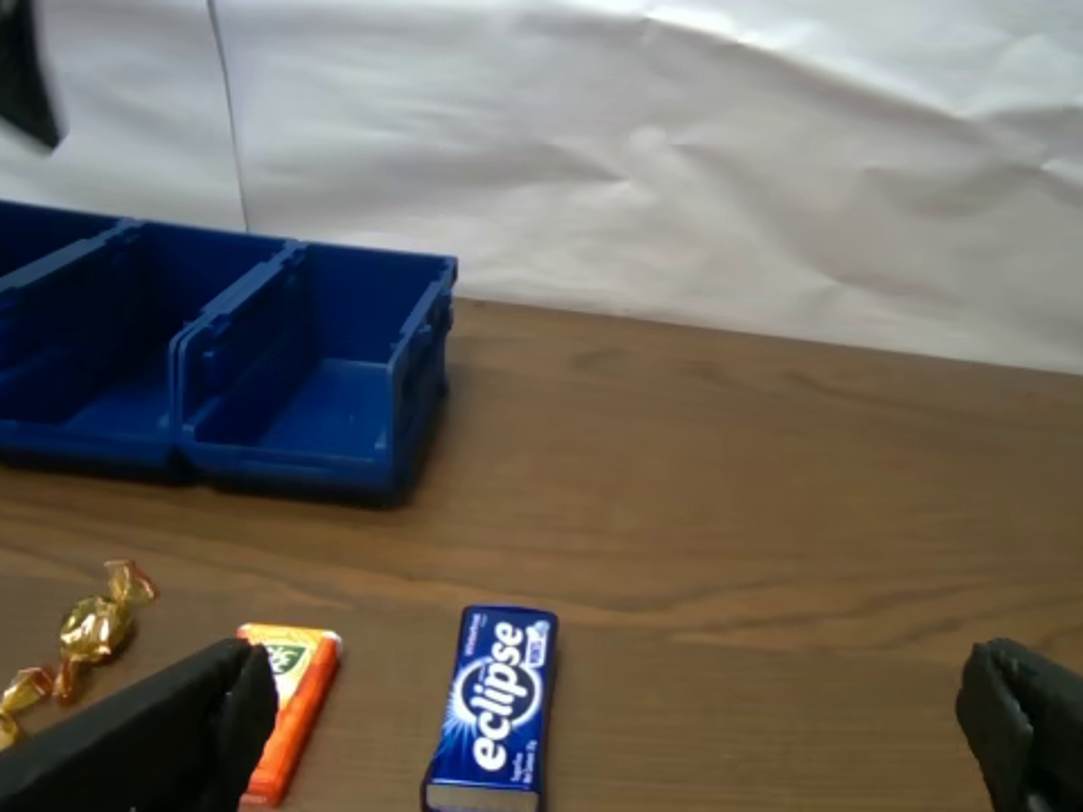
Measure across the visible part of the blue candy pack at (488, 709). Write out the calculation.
True size ≈ 3.4 cm
Opposite edges: (447, 706), (546, 715)
Apparent size = sqrt((546 - 447)^2 + (715 - 706)^2) = 99 px
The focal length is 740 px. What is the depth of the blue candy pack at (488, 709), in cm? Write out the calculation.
Depth = focal length * true size / apparent size = 740 * 3.4 / 99 = 25.4 cm
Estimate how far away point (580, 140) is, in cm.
52.5
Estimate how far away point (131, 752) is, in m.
0.067
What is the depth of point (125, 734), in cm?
6.7
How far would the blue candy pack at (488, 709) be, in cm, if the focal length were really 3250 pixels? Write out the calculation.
Depth = focal length * true size / apparent size = 3250 * 3.4 / 99 = 111.6 cm
